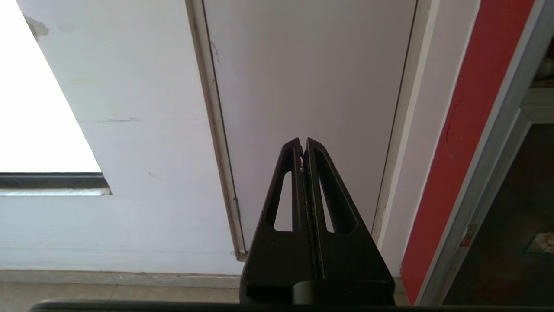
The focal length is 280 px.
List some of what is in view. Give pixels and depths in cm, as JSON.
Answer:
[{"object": "white door", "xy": [312, 78], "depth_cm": 77.3}]

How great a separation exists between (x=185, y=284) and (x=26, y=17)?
1.119 metres

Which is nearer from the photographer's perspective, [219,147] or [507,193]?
[507,193]

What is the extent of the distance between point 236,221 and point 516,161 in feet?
2.878

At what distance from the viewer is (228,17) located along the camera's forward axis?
70.3 centimetres

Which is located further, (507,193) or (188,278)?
(188,278)

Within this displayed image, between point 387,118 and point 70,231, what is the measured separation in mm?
1321

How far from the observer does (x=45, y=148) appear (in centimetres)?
104.1

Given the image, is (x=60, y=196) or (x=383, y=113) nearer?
(x=383, y=113)

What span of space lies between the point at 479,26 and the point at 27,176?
156.1cm

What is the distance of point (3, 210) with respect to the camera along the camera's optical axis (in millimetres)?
1139

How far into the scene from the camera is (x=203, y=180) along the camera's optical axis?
96.5cm

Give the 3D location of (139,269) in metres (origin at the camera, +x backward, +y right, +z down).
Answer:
(-1.289, -0.641, 0.505)

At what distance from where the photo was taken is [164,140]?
884 mm

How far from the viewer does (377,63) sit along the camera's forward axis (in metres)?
0.741

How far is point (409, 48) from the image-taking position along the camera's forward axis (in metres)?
0.717

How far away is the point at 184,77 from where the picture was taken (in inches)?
30.13

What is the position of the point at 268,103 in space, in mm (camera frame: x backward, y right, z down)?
(-823, -30, -164)
